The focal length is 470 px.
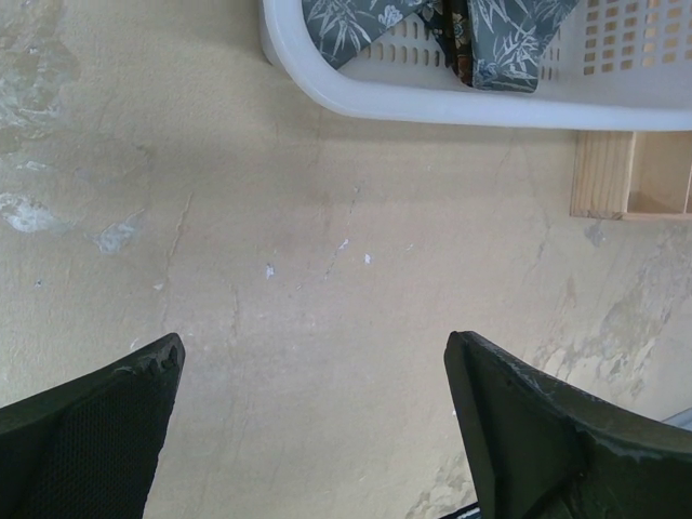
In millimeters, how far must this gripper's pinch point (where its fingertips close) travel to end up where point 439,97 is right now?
117

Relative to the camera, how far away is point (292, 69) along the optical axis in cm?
16.5

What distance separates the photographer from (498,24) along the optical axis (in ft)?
0.932

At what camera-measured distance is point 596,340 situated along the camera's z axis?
0.489 m

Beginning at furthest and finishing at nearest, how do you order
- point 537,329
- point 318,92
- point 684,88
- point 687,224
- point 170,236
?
point 687,224 → point 537,329 → point 684,88 → point 170,236 → point 318,92

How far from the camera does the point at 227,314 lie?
0.272 metres

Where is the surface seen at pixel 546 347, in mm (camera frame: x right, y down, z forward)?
(193, 85, 444)

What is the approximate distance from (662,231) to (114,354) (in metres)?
0.569

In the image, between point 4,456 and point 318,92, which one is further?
point 318,92

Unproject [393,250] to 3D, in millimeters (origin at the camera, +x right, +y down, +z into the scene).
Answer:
(33, -6, 328)

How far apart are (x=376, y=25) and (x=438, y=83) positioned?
71 mm

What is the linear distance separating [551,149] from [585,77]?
0.062m

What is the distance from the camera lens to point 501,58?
0.954 ft

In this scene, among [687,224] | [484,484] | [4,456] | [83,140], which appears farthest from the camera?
[687,224]

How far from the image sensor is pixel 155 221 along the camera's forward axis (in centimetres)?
24.4

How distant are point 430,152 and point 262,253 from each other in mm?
144

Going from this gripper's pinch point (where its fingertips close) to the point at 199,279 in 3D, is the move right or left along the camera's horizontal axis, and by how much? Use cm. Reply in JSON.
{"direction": "left", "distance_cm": 7.5}

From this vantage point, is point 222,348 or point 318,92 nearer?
point 318,92

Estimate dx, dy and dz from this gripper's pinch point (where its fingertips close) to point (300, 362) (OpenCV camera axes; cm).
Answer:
(-2.3, 4.1, 15.4)

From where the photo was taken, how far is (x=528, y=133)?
1.264 feet

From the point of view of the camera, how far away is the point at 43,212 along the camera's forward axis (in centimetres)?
21.8

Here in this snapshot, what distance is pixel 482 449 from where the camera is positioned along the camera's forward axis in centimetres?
12.7

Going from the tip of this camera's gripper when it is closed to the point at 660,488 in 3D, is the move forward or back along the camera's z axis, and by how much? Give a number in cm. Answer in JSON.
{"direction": "back", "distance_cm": 9.1}

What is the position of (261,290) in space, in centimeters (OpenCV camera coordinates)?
(-5.1, 1.9, 28.1)

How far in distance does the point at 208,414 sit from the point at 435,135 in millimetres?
240

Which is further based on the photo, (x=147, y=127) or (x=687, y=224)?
(x=687, y=224)

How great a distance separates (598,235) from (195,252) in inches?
15.48
